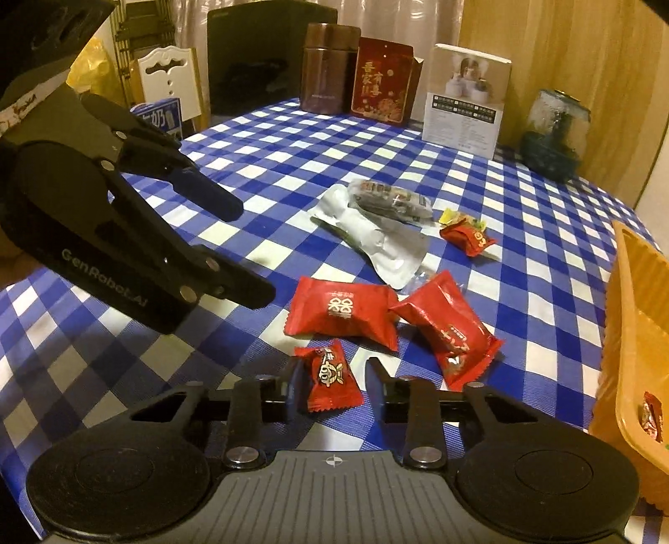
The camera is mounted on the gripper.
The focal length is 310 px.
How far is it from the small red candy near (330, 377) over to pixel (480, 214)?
0.262m.
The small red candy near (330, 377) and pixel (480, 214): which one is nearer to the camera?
The small red candy near (330, 377).
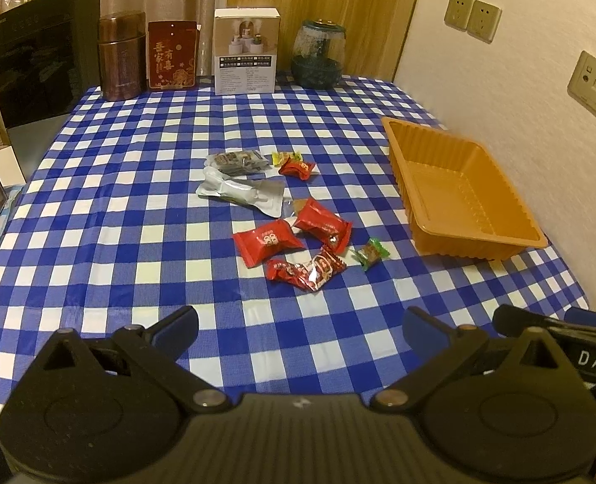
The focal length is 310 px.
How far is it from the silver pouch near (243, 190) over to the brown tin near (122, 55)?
0.449m.
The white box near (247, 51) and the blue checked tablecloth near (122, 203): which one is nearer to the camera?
The blue checked tablecloth.
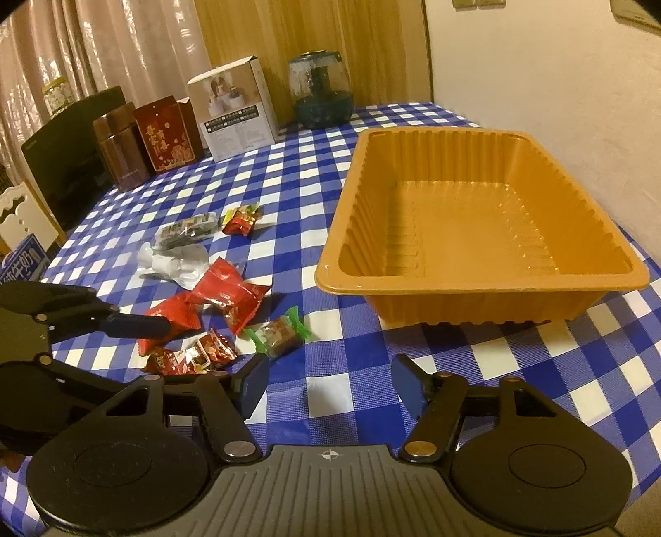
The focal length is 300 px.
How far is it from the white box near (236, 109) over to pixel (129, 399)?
0.574m.
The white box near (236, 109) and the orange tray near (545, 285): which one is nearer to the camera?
The orange tray.
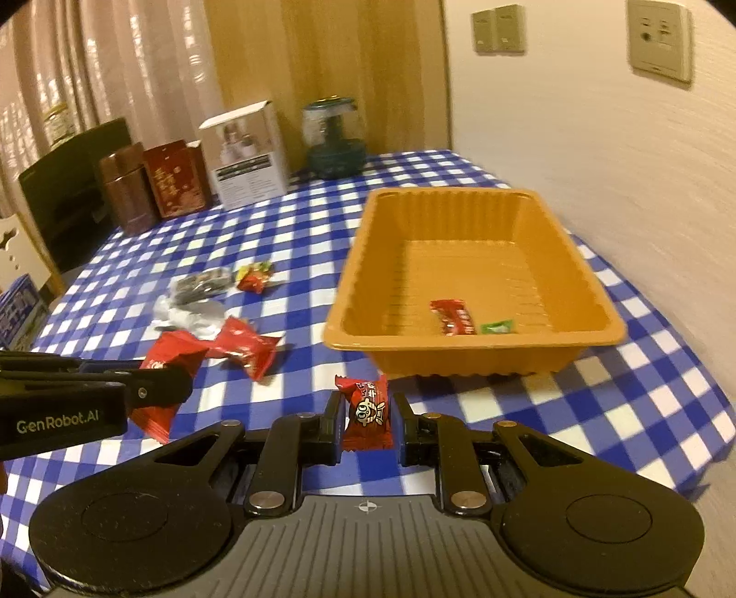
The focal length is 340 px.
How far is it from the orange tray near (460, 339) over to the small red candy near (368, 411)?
0.097m.
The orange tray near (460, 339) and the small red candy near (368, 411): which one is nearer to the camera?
The small red candy.
